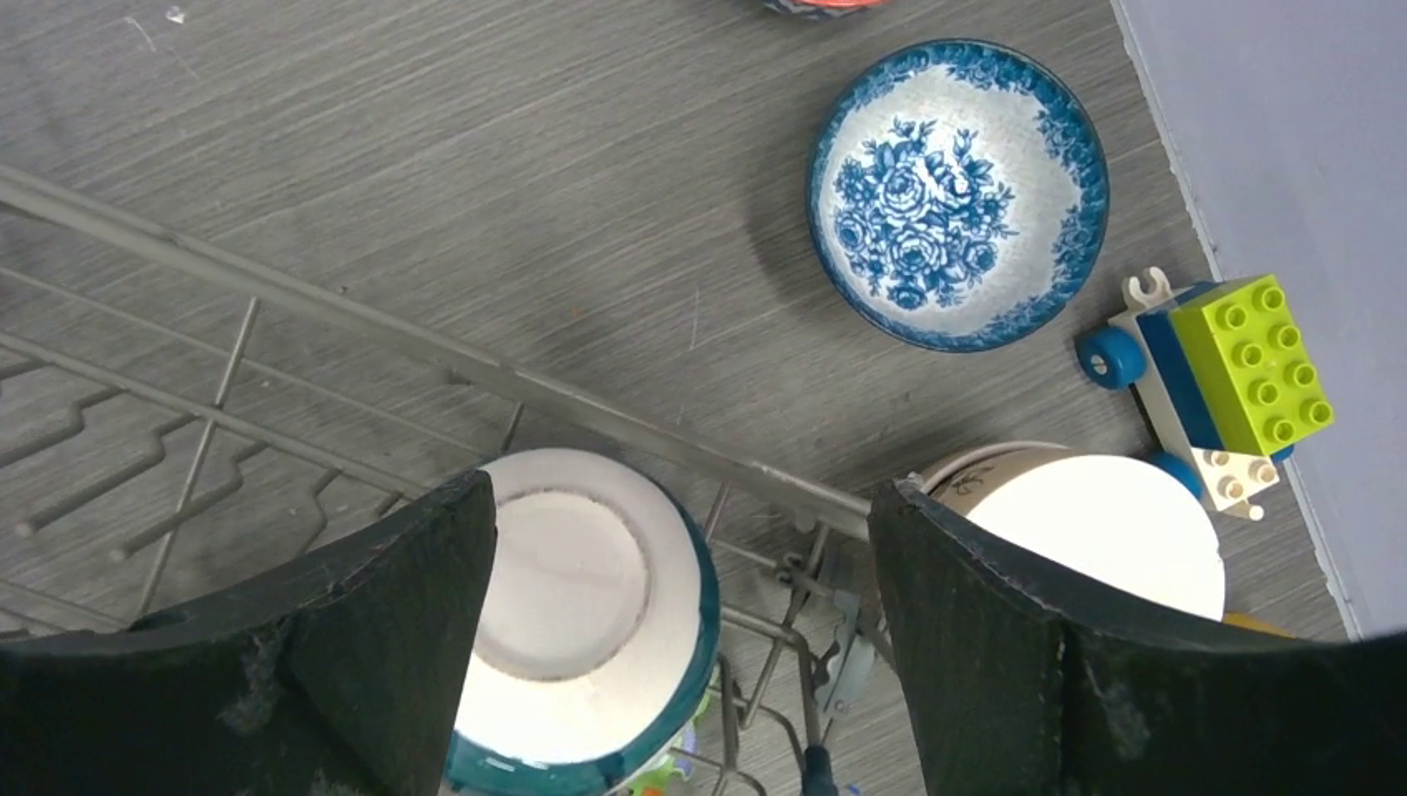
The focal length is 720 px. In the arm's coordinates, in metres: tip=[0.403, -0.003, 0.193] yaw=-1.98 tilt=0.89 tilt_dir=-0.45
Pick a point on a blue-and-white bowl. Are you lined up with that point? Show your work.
Blue-and-white bowl: at (959, 169)
Where the gripper would land if lowered vertically: (669, 455)
Error right in the image ≈ 0.128 m
Error up in the image ≈ 0.124 m
Image right, in the arm's axes = (cos(yaw), sin(yaw)) = (cos(-1.98), sin(-1.98)) = (-0.398, -0.917)
Image up, in the arm's axes = (-sin(yaw), cos(yaw)) = (0.917, -0.398)
Move = error right * image right + error up * image up = 0.128 * (-0.398, -0.917) + 0.124 * (0.917, -0.398) = (0.063, -0.167) m
Target = tip + move = (0.403, -0.003) + (0.063, -0.167) = (0.466, -0.170) m
Distance to move = sqrt(0.063^2 + (-0.167)^2) = 0.178 m
Lined up (within 0.02 m)? 0.178 >= 0.02, so no
